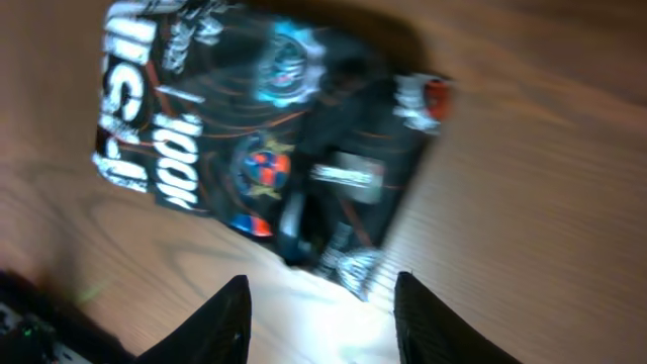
What's the depth of the spot at (596, 238) in this frame, in mm? Use a full sentence. Answer: The camera is separated from the spot at (596, 238) by 195 millimeters.
Depth to the spot at (188, 267), please. Measure in mm. Use a full sentence. Answer: The z-distance from the camera to the spot at (188, 267) is 316 millimeters.
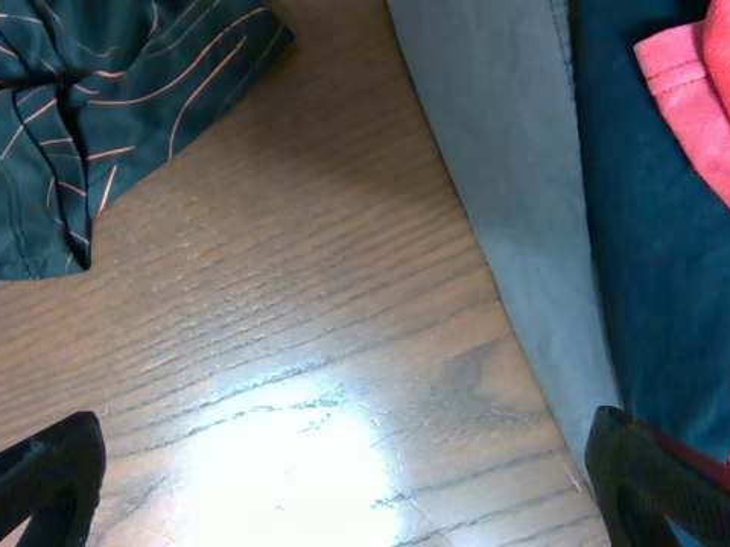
What's the depth of the spot at (230, 221) in this frame, in mm? Use a full sentence. Answer: The camera is separated from the spot at (230, 221) by 204 millimeters.
Depth to the spot at (3, 166), please. Measure in mm. Use a full sentence. Answer: The z-distance from the camera to the spot at (3, 166) is 194 millimeters.
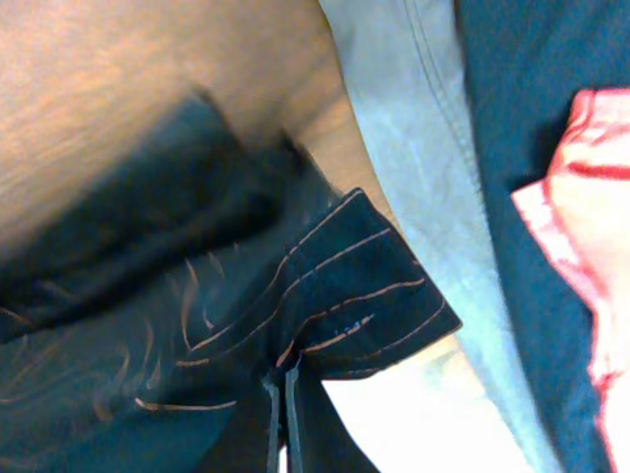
What's the depth of the spot at (610, 79) in this frame, in mm? Use a full sentence. Answer: The camera is separated from the spot at (610, 79) by 253 millimeters.
Depth to the spot at (244, 451), please. Measure in mm. Use a full sentence. Answer: The z-distance from the camera to the spot at (244, 451) is 60 millimeters.
